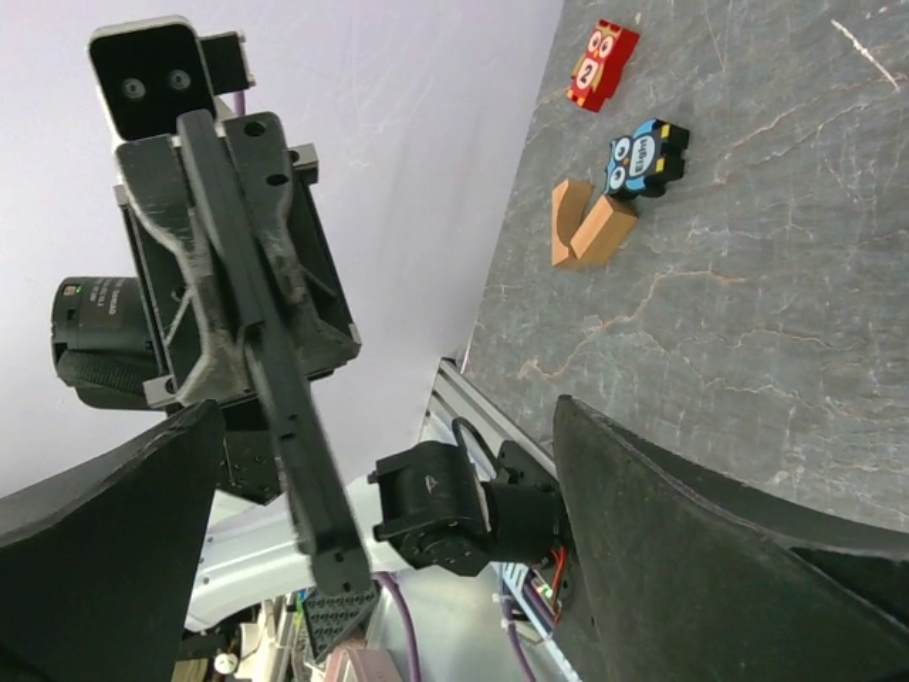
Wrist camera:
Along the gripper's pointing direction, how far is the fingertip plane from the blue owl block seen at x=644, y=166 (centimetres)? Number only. 30.2
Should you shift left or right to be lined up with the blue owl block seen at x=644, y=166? right
